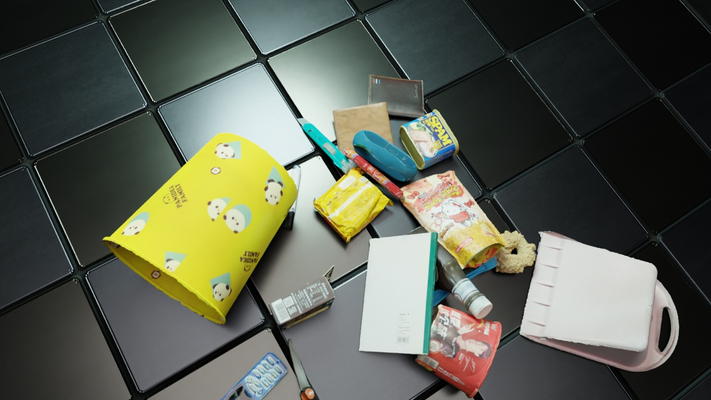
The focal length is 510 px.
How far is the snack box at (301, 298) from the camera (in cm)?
88.0
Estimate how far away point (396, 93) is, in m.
1.080
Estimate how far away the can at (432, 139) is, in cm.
104.0
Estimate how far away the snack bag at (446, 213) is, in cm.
97.4
